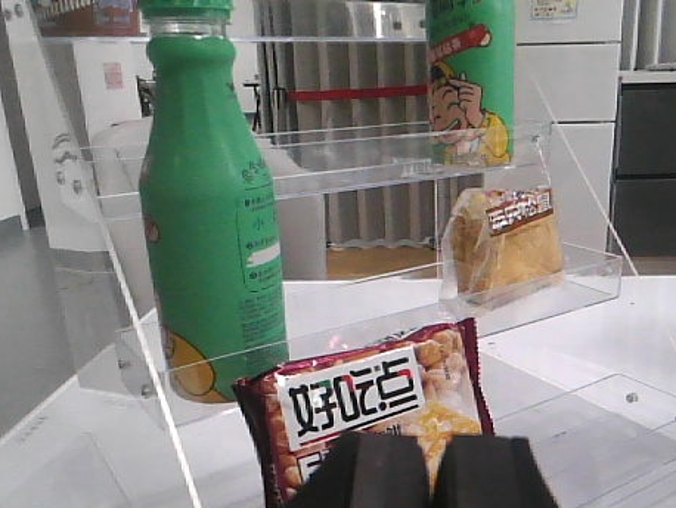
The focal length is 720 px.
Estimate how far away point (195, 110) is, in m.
0.346
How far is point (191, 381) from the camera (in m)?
0.376
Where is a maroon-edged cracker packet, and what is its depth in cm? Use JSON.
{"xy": [377, 406], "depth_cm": 37.8}
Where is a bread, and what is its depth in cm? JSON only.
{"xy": [504, 241], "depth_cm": 48.8}
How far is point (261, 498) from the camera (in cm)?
48.0
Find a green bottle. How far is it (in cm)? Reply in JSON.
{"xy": [214, 222], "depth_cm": 35.3}
